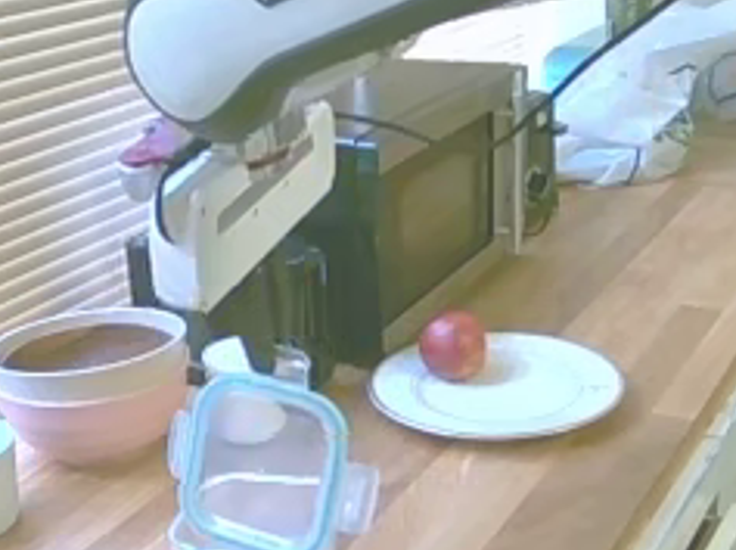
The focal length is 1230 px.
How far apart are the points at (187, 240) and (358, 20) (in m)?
0.22
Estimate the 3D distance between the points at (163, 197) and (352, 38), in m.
0.20
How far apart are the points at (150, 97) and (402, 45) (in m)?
0.14
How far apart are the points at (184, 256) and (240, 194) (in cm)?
6.6
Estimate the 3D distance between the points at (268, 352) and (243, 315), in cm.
3.4
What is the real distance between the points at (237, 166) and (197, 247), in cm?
6.3
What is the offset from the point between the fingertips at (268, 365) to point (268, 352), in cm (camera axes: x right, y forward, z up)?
0.1, -2.0, 0.8
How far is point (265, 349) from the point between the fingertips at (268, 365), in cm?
2.3
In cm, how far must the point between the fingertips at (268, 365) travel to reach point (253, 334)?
3.5
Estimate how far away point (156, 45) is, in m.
0.59
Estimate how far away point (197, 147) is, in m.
0.73
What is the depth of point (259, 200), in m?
0.78
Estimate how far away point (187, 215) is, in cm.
71.5
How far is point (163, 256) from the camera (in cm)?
73.3
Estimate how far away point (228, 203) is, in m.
0.75
